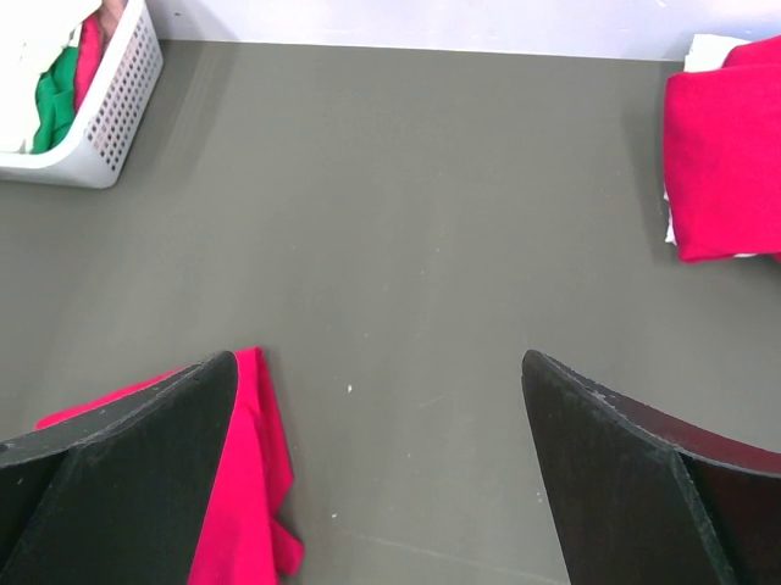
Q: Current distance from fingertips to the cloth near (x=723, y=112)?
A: Approximately 406 millimeters.
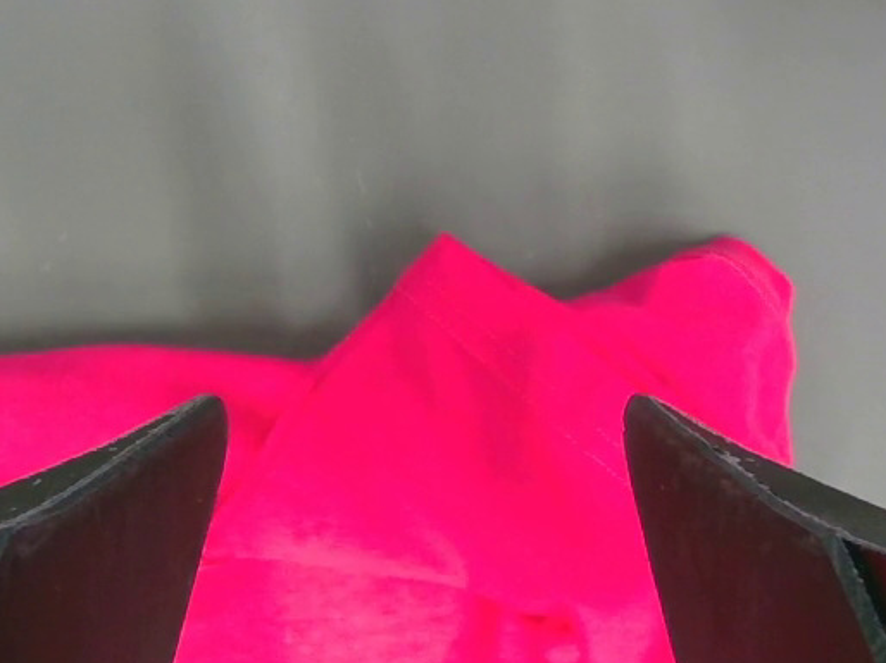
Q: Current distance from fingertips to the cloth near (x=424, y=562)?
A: Approximately 72 millimeters.
